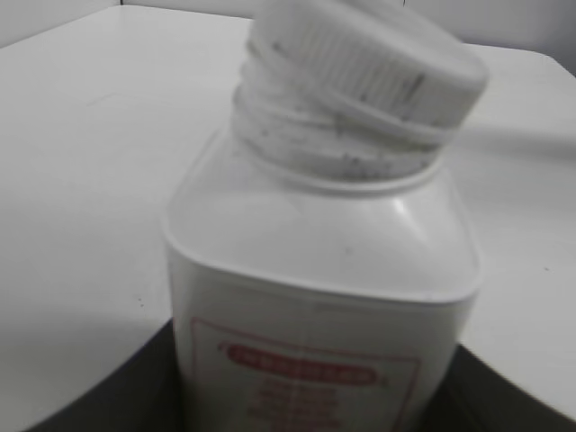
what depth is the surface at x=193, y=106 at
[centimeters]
About 37.0 cm.
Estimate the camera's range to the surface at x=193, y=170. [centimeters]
It's about 27.8 cm away.
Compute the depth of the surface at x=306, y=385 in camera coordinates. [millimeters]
The depth is 80 mm.
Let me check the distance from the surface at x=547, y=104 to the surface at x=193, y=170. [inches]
It comes to 14.2 in.
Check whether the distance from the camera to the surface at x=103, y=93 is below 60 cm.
Yep
